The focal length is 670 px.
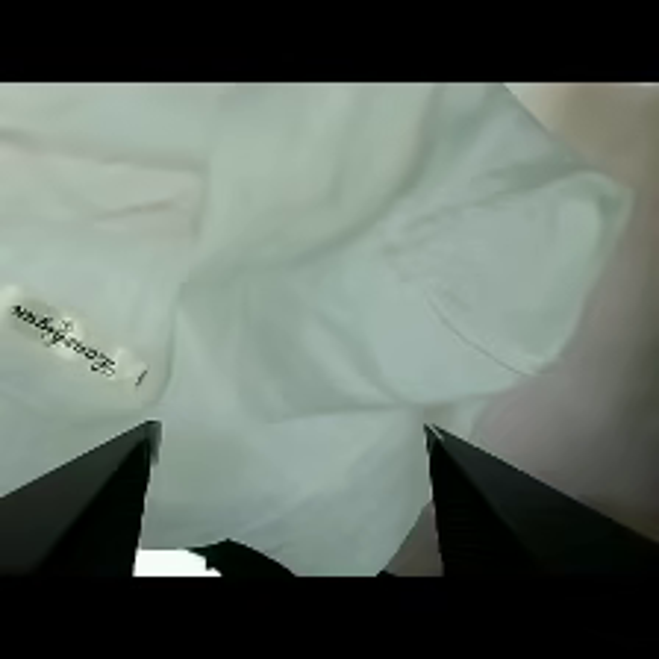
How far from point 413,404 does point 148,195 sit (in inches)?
5.46

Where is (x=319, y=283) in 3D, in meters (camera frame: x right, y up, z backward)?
(0.014, 0.032, -0.277)

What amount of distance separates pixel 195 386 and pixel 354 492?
8.2 cm

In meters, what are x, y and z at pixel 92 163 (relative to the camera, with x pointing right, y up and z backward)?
(-0.077, 0.079, -0.268)

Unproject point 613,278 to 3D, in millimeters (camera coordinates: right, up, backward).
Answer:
(136, 35, -282)

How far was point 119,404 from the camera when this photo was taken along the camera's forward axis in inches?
11.12

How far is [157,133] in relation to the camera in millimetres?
265

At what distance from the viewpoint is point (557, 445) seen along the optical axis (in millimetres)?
299

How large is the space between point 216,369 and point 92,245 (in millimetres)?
71

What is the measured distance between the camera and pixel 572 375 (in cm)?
29.2

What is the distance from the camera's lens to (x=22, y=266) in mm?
273

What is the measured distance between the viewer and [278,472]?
28.9 centimetres

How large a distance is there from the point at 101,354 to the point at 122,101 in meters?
0.100

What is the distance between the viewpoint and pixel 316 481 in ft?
0.951

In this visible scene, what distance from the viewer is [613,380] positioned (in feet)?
0.960

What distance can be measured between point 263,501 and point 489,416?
4.16 inches

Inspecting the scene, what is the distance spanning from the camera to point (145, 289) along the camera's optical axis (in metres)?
0.277
